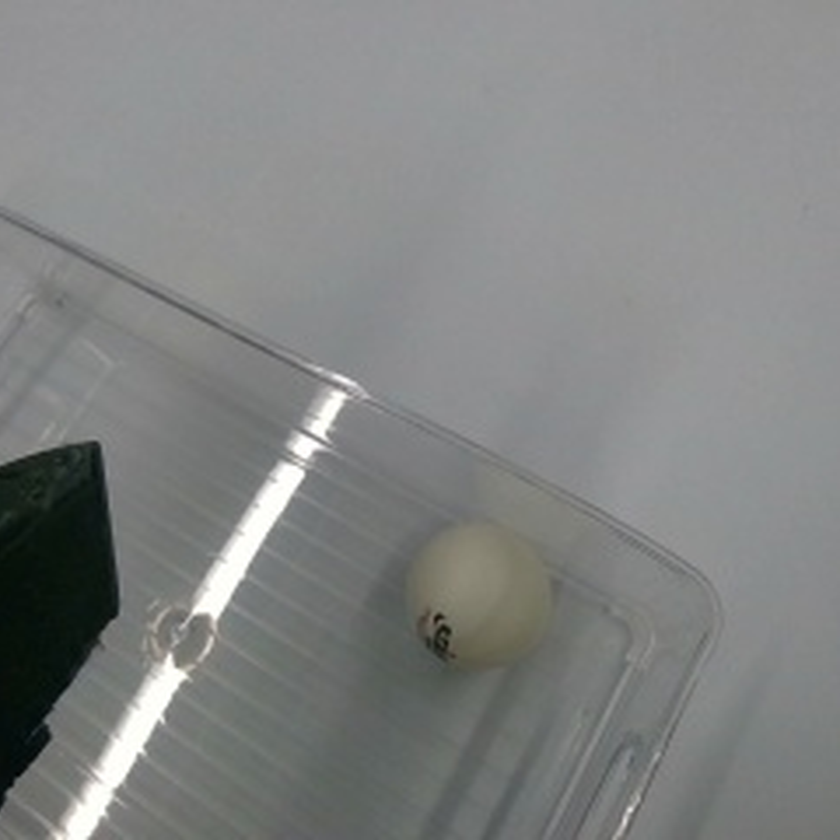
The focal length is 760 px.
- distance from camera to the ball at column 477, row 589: 19.8 centimeters.
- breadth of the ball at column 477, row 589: 4.0 centimeters.
